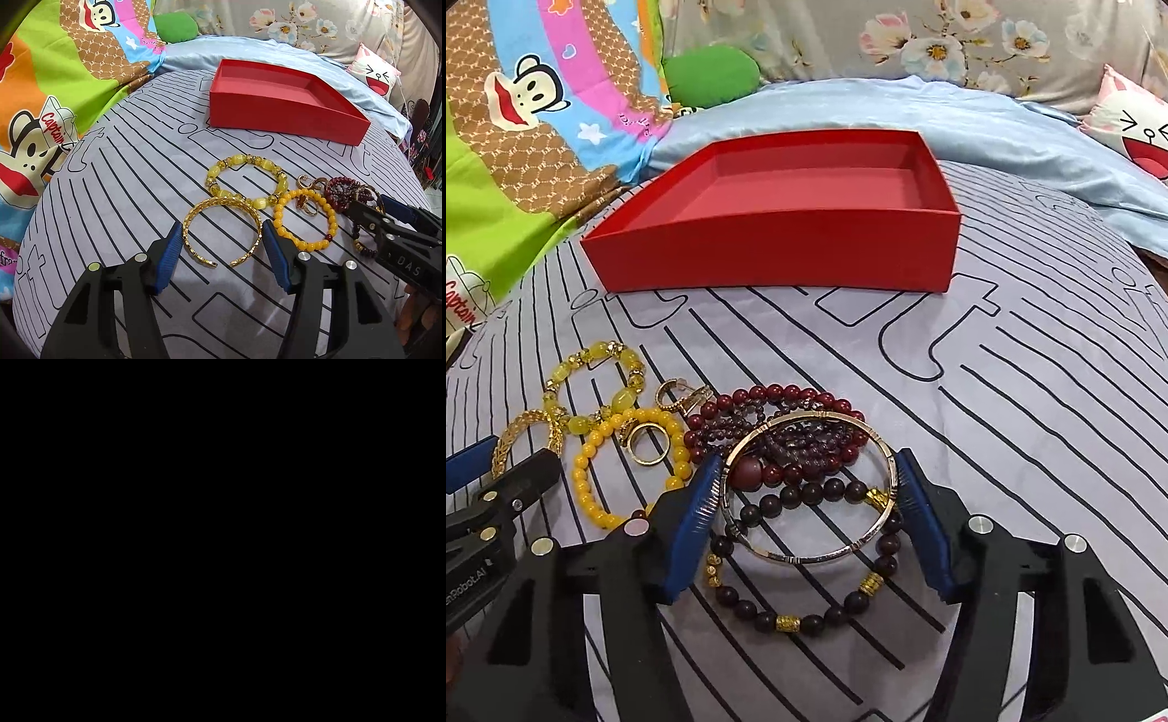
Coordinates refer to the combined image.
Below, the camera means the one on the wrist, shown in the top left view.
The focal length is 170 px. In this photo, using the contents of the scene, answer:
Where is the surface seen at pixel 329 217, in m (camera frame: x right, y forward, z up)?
(0.102, 0.134, -0.035)

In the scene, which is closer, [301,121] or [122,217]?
[122,217]

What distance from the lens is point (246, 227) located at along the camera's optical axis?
131 millimetres

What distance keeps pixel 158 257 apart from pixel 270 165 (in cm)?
13.5

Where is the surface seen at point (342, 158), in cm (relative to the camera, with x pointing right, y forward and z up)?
(16.7, 19.0, 3.0)

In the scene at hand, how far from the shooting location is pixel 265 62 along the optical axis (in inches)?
16.86

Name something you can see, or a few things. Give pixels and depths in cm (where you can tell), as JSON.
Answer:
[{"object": "orange-yellow bead bracelet", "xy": [306, 244]}, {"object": "gold cuff bangle", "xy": [224, 201]}, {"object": "cartoon monkey quilt", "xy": [54, 82]}, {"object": "pale yellow bead bracelet", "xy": [235, 159]}, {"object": "open red box", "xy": [276, 115], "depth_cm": 18.9}, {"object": "green pillow", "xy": [174, 28]}]

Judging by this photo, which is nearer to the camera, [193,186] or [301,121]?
[193,186]

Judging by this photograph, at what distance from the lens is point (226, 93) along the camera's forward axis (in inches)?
6.71

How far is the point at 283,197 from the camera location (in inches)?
5.71

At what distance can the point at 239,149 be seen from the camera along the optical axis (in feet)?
0.615

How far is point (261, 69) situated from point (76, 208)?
0.433m

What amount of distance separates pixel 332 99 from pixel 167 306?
407mm

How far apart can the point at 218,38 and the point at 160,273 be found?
122.6 cm

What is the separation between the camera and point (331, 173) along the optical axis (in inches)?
6.72

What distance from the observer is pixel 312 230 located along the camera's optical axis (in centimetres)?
12.8

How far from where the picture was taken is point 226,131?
8.21 inches

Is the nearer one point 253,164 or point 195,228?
point 195,228
